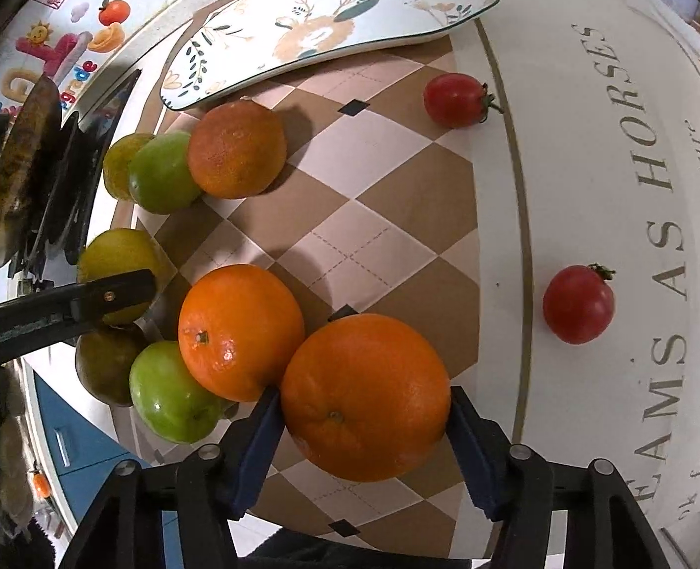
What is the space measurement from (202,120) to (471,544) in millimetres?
265

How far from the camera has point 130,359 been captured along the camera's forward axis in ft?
0.52

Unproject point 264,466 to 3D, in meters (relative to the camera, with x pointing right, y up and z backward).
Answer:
(-0.028, -0.057, -0.082)

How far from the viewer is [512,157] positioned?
0.13 m

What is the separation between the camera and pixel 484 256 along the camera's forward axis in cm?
12.8

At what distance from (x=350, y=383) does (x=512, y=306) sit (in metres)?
0.08

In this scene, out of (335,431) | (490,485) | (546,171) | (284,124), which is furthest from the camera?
(284,124)

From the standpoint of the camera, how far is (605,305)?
8.7 centimetres

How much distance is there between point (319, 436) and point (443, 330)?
0.235 feet

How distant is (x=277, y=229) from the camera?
165 mm

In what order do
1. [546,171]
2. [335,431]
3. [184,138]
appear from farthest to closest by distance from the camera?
1. [184,138]
2. [546,171]
3. [335,431]

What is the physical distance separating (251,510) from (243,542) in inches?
55.82

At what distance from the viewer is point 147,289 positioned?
0.15 metres

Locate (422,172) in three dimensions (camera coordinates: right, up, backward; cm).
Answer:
(3.5, 5.6, -14.1)

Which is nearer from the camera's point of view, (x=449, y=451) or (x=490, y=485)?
(x=490, y=485)

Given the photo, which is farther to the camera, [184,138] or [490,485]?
[184,138]

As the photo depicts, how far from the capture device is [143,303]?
0.16 m

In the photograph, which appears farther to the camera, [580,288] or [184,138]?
[184,138]

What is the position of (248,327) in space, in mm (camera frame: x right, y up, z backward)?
(-39, -16, -113)

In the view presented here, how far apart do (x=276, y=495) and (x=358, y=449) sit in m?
0.11

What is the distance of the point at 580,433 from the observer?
102mm

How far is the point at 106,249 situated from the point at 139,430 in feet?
0.55

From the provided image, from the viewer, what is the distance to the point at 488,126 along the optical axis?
132mm
